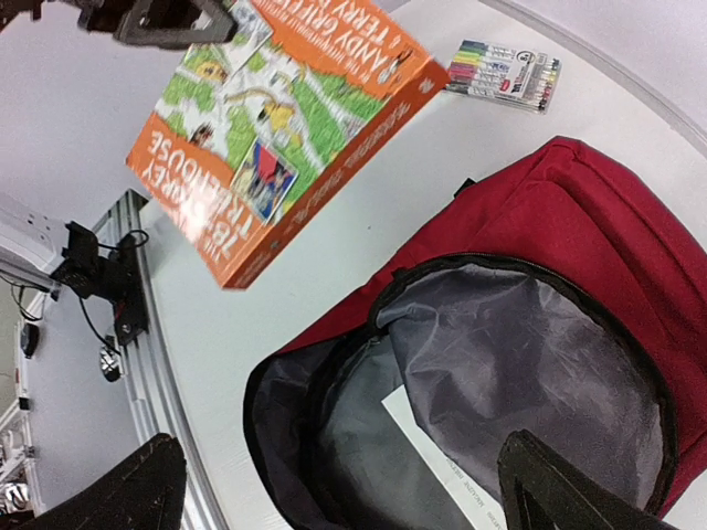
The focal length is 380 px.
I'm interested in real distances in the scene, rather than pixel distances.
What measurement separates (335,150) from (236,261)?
0.096 metres

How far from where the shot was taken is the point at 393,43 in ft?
0.539

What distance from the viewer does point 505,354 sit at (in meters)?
0.235

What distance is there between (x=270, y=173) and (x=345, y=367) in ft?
0.719

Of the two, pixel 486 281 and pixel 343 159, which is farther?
pixel 486 281

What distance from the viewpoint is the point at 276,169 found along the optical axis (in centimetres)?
20.7

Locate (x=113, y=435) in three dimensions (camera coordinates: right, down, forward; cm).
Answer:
(-36.0, 26.3, 47.4)

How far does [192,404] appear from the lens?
1.469 feet

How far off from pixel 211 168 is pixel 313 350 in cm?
19.0

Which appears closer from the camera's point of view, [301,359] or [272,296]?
[301,359]

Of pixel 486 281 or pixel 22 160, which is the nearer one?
pixel 486 281

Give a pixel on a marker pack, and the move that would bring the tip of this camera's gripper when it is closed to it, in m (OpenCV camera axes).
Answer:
(503, 72), offset (0.201, -0.301, 0.325)

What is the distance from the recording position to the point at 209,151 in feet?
0.737

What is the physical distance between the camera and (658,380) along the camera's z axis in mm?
183

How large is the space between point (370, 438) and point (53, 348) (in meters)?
0.702

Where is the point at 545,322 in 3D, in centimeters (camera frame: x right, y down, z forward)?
(13.5, 3.8, 23.2)

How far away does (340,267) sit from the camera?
1.405 feet

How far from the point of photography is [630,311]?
213mm
